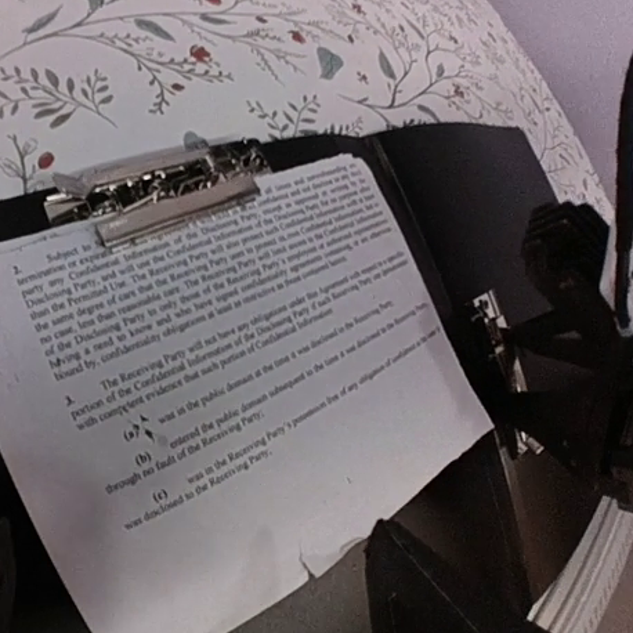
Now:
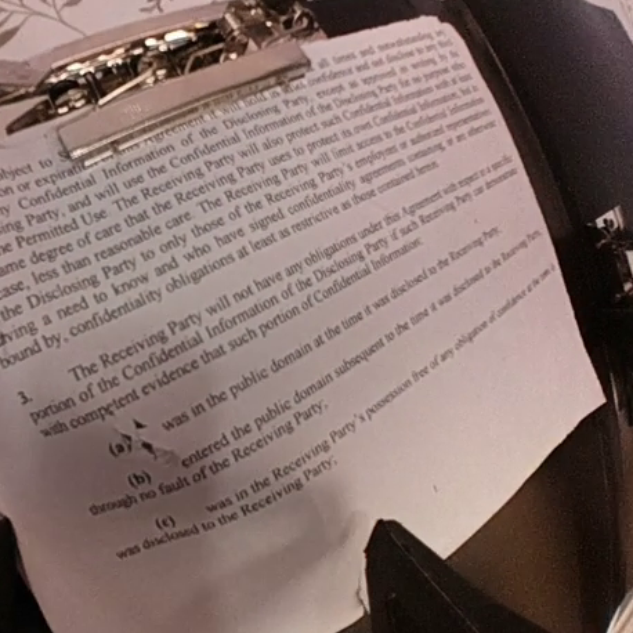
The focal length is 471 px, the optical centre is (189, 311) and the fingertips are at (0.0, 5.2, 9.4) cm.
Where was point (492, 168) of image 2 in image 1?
[388, 260]
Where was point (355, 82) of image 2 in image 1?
[290, 203]
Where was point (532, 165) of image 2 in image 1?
[420, 257]
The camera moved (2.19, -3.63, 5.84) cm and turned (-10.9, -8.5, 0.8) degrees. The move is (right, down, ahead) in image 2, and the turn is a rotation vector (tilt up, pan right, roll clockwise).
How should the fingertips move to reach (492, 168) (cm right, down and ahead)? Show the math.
Match in image 1: (388, 260)
Lens distortion: too large to triangulate
Estimated depth ≈ 13.7 cm
Right of the camera ≈ 10.7 cm
Down from the camera ≈ -5.0 cm
Offset = (right, down, depth) - fingertips = (10.7, -5.0, 13.7) - (0.0, 5.2, 9.4) = (10.7, -10.2, 4.3) cm
Between the fingers? no
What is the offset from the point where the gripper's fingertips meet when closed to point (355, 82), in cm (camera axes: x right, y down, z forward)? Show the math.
Match in image 1: (290, 203)
Lens distortion: too large to triangulate
Estimated depth ≈ 12.6 cm
Right of the camera ≈ 5.1 cm
Down from the camera ≈ -7.0 cm
Offset = (right, down, depth) - fingertips = (5.1, -7.0, 12.6) - (0.0, 5.2, 9.4) = (5.1, -12.2, 3.2) cm
Between the fingers? no
